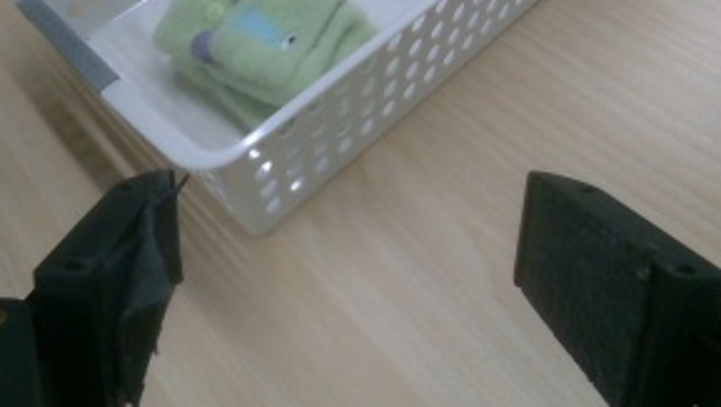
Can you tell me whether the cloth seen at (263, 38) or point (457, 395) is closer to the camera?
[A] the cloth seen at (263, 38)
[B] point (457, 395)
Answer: B
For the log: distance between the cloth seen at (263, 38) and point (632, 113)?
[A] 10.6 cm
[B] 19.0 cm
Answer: B
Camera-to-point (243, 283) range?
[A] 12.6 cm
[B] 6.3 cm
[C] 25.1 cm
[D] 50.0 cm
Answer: C
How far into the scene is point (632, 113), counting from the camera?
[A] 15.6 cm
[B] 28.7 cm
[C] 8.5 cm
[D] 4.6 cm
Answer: B
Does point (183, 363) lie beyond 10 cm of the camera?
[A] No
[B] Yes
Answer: B
